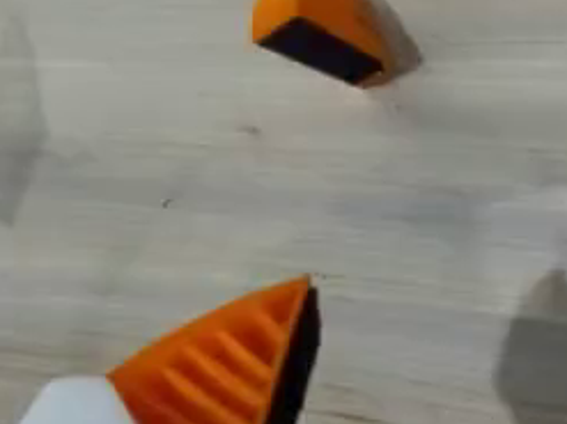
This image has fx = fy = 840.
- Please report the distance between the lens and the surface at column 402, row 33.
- approximately 0.37 metres
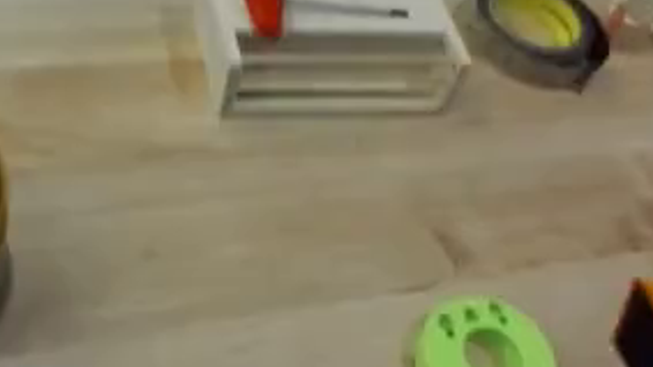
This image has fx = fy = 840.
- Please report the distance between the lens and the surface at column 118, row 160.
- approximately 0.56 metres
